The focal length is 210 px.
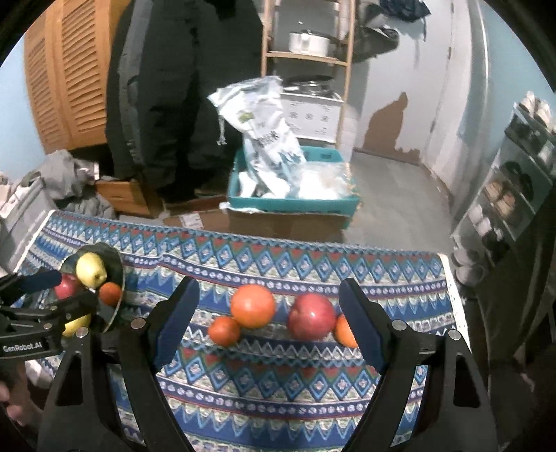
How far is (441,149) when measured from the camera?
1237 millimetres

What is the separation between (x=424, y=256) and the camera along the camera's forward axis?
14.57 inches

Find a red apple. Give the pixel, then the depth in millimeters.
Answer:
(312, 321), 266 millimeters

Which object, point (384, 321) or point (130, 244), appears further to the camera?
point (130, 244)

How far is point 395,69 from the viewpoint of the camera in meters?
1.024

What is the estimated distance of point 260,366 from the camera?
269mm

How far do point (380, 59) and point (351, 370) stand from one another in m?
1.691

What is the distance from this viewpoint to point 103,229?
41.6 centimetres

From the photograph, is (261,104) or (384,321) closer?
(384,321)

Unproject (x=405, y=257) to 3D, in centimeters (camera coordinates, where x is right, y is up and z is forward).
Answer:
(28.5, -6.7, 37.8)

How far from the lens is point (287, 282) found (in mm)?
368

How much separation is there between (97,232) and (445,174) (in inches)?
81.61

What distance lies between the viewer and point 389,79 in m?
1.095

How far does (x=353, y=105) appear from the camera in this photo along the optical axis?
2.962 ft

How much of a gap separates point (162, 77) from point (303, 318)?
0.637m

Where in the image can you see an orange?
(344,330)

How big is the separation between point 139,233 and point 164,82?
401mm

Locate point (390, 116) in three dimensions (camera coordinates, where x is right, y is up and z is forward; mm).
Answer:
(940, 835, 1308)
